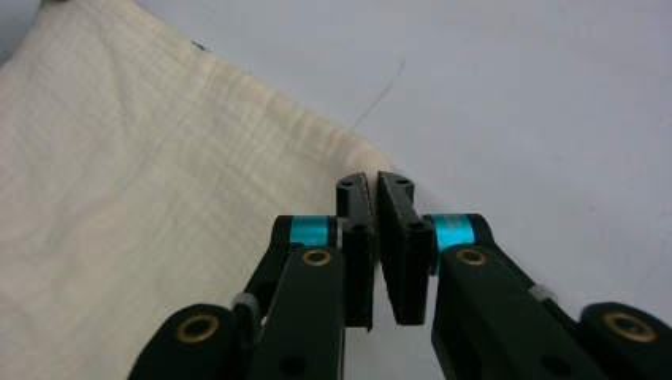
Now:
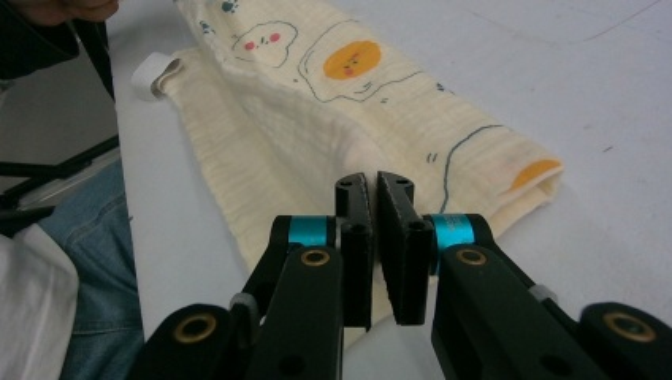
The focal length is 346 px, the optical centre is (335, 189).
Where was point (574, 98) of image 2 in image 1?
hidden
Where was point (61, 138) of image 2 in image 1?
out of view
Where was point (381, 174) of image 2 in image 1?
on the gripper
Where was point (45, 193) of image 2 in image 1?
out of view
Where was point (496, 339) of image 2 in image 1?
on the gripper
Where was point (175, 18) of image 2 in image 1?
out of view
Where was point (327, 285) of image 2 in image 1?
on the gripper
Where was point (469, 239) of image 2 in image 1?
on the gripper
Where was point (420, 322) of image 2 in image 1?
on the gripper
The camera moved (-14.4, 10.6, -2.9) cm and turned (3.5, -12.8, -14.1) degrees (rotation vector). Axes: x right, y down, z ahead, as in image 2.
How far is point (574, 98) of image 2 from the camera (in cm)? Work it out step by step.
Match in image 1: hidden, so can't triangulate
Depth by eye ≈ 16.9 cm
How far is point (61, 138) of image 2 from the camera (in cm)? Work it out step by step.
Match in image 1: out of view, so can't triangulate
Depth by eye ≈ 153.6 cm
